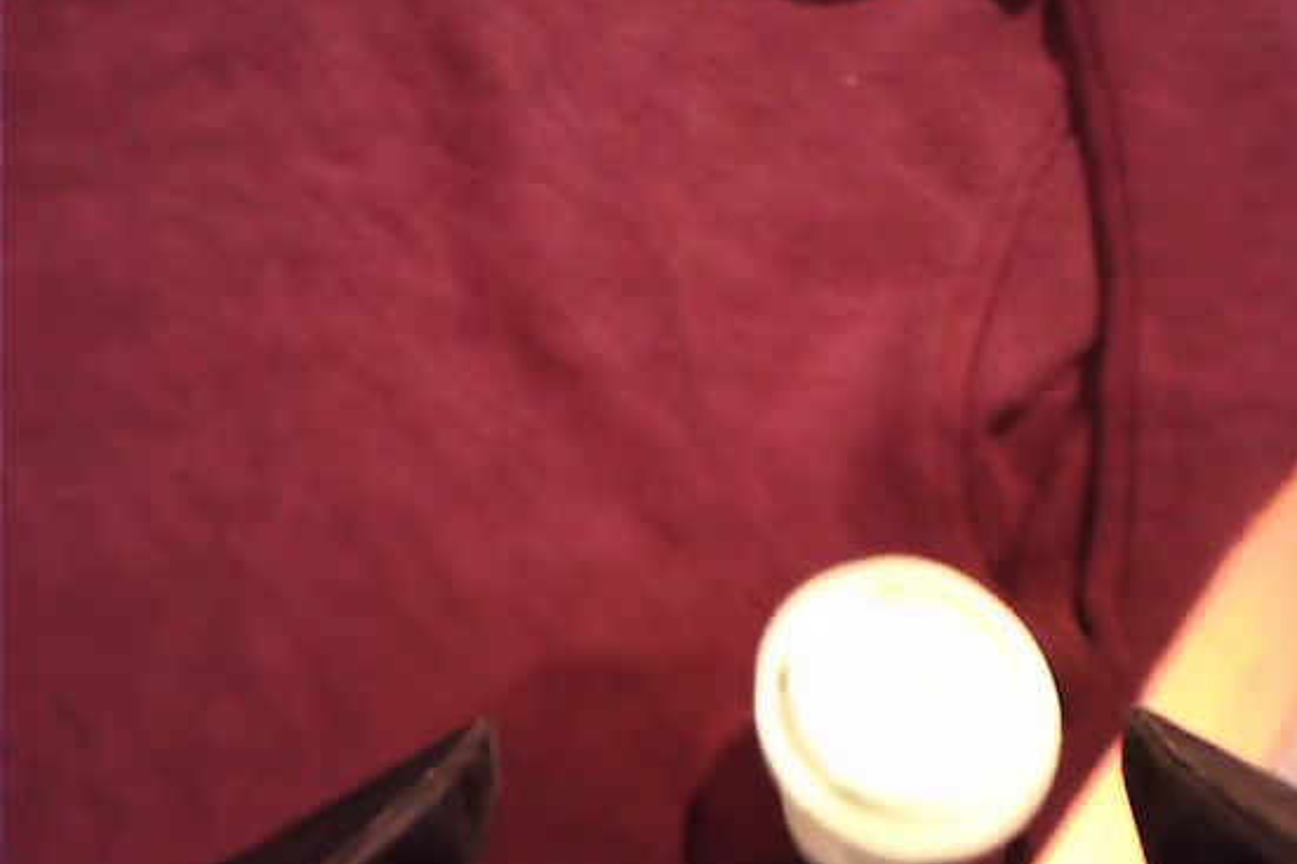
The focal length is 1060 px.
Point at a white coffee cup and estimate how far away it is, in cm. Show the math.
Pixel: (907, 716)
Endpoints: (855, 563), (958, 862)
Span in pixels = sqrt((958 - 855)**2 + (862 - 563)**2) = 316 px
True span ~ 3.7 cm
Distance = focal length * true span / span in pixels = 1060 * 3.7 / 316 = 12.4 cm
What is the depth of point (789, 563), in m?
0.18
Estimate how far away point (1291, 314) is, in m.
0.20
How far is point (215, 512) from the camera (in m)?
0.17
